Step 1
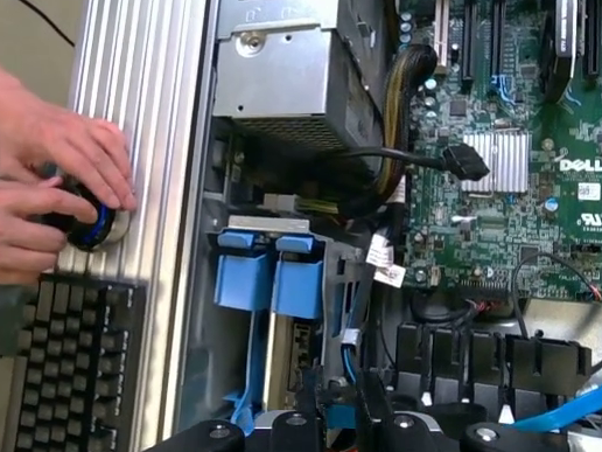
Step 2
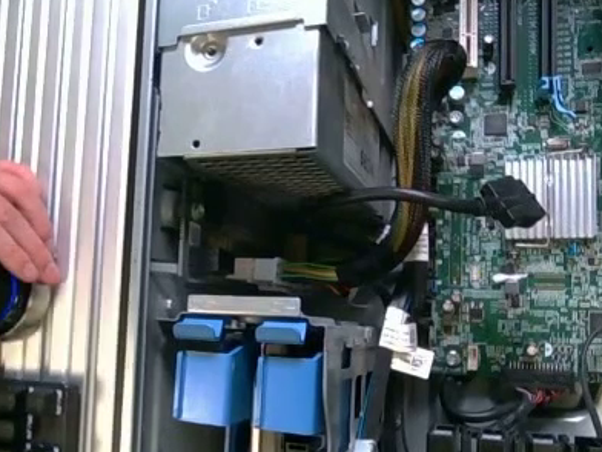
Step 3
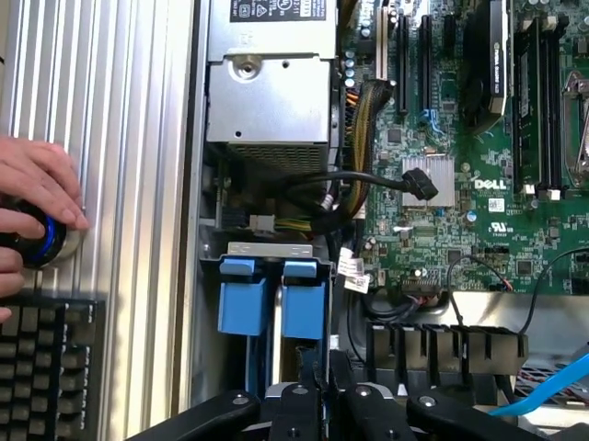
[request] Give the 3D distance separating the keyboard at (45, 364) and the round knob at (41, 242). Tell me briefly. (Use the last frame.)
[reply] 11 cm or so.
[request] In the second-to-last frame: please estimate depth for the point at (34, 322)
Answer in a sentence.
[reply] Its depth is about 43 cm.
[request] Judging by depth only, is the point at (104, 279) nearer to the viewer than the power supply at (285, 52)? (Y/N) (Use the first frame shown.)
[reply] N
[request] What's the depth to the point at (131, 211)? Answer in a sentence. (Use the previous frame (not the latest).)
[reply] It's roughly 23 cm from the lens.
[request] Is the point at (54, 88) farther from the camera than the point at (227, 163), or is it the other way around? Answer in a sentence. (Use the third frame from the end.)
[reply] The point at (54, 88) is more distant.
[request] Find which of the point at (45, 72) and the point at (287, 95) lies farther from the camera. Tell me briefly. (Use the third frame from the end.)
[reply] the point at (45, 72)
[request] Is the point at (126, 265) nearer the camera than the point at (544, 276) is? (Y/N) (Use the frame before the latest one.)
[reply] Y
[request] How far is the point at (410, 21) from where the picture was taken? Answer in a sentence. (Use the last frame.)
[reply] It's roughly 33 cm from the lens.
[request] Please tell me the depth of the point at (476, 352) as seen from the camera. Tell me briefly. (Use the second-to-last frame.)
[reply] Maybe 32 cm.
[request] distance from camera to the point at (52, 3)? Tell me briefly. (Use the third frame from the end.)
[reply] 171 cm from the camera.
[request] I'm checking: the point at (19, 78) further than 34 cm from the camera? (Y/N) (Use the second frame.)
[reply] Y
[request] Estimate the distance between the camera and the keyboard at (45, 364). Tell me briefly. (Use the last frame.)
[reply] Looks like 32 cm.
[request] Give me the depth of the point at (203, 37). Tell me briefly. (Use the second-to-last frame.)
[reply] Looks like 23 cm.
